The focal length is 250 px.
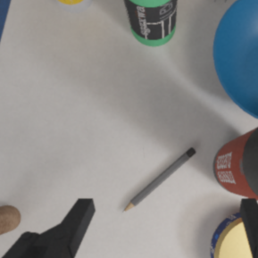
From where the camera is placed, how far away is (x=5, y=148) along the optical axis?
0.318 metres

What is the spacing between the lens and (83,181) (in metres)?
0.298

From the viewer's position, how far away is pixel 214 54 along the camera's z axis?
25.7 centimetres

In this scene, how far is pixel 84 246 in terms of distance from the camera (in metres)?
0.285

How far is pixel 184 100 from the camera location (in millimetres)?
298

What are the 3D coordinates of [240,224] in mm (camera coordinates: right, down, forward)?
(112, 96, 231)

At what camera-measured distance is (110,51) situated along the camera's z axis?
321mm

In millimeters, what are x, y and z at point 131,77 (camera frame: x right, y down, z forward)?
(6, -60, 312)

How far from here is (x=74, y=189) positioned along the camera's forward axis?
0.298 metres

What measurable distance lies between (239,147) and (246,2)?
181 millimetres

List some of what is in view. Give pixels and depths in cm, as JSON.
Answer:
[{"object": "pencil", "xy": [160, 179], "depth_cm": 27.7}]

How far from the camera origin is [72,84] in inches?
12.61
